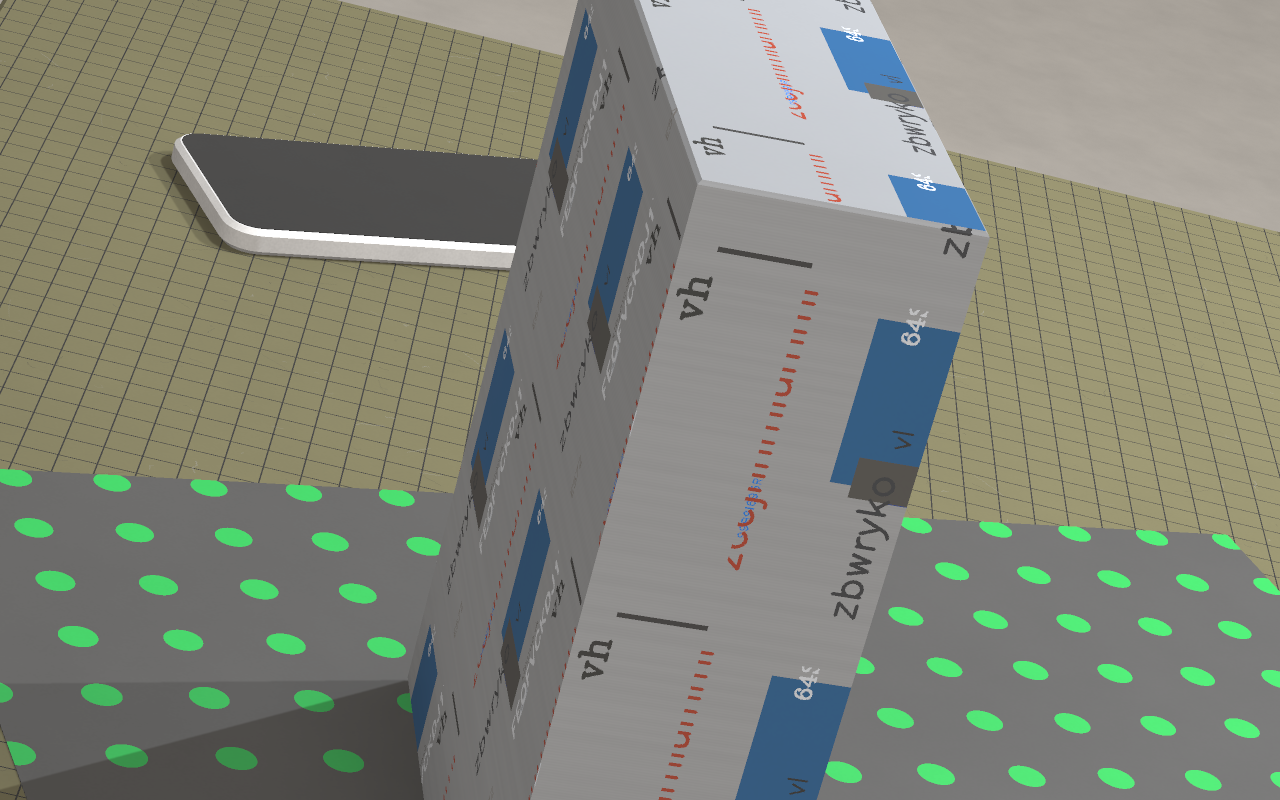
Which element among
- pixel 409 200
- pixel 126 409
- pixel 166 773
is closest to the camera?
pixel 166 773

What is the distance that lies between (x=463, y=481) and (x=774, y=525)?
16.5cm

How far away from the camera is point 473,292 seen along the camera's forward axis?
1114 mm

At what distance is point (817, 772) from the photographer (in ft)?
2.432

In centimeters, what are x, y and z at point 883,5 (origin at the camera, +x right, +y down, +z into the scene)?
(22.5, -36.4, 349.4)

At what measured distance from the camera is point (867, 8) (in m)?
0.796

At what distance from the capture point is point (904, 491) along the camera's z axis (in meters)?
0.716

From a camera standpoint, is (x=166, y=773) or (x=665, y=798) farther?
(x=166, y=773)

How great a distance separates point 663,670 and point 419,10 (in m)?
2.482

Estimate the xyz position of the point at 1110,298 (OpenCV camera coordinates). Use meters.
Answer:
(0.154, -0.033, 1.237)

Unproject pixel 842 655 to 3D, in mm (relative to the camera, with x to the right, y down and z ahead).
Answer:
(39, 49, 730)

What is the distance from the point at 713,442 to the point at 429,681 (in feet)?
0.597

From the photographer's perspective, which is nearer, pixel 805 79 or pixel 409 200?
pixel 805 79

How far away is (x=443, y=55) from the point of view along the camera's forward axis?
1.289 meters

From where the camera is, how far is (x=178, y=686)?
869 millimetres

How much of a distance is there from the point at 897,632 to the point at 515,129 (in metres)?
0.319

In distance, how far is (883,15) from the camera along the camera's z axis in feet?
11.376

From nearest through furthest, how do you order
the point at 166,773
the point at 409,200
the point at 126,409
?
the point at 166,773
the point at 126,409
the point at 409,200

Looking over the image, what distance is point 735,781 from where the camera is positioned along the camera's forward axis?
2.427 feet

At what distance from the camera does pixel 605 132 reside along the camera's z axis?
772 millimetres

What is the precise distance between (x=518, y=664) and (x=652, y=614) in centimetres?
5.7

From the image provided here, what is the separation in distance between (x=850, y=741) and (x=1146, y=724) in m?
0.091

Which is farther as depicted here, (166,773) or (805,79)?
(166,773)
